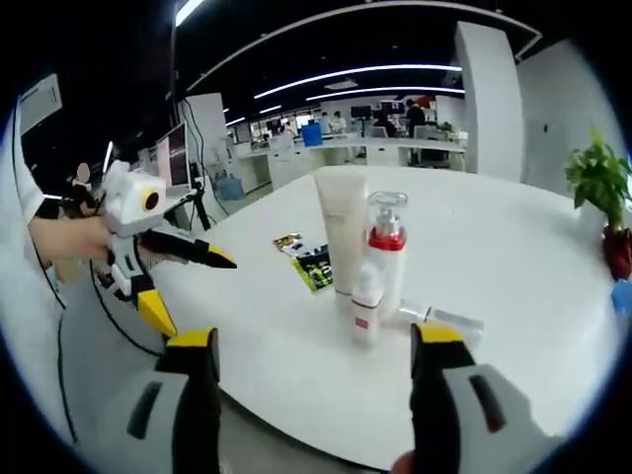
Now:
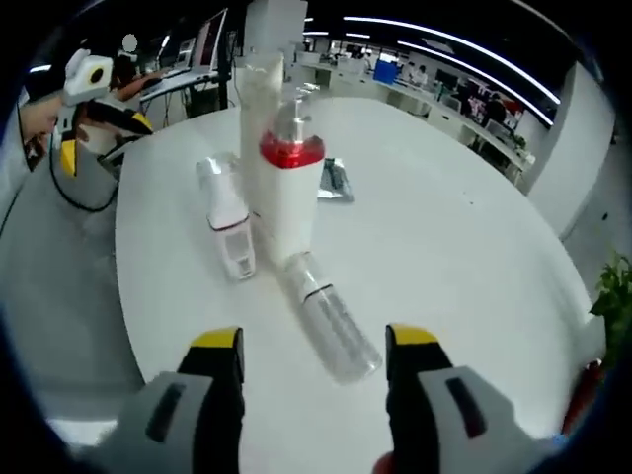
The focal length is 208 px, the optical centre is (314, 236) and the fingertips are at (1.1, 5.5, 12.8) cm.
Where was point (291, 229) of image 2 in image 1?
[397, 290]
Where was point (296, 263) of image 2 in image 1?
[399, 310]
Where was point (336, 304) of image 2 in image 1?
[440, 315]
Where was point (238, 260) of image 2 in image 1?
[377, 325]
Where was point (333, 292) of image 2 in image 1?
[435, 309]
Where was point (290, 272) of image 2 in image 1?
[398, 318]
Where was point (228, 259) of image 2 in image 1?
[376, 328]
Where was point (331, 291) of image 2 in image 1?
[433, 310]
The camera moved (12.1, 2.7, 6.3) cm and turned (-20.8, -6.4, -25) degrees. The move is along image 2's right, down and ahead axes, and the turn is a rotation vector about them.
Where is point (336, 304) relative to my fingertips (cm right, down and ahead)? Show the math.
Same point in image 1: (440, 315)
Lens distortion: too large to triangulate
Depth ≈ 15.9 cm
Right of the camera ≈ 1.8 cm
Down from the camera ≈ 5.4 cm
From the fingertips = (right, down, depth) - fingertips = (1.8, 5.4, 15.9) - (1.1, 5.5, 12.8) = (0.7, -0.1, 3.1) cm
Between the fingers? no
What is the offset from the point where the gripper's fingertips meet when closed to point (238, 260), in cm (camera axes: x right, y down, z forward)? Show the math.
Same point in image 1: (377, 325)
Lens distortion: small
Without the rotation = (377, 325) rotated by (20.8, 6.4, 25) degrees = (369, 269)
Shift in x = 369 - 238 = 131 px
Pixels from centre = 369 - 314 = 55 px
Depth = (focal length × move right - pixels from centre × move ahead) / shift = (208 × 12.1 - 55 × 6.3) / 131 = (2516.8 - 346.5) / 131 = 2170.3 / 131 = 16.6 cm
Right of the camera ≈ -6.4 cm
Down from the camera ≈ 2.0 cm
From the fingertips = (right, down, depth) - fingertips = (-6.4, 2.0, 16.6) - (1.1, 5.5, 12.8) = (-7.5, -3.5, 3.8) cm
Between the fingers? no
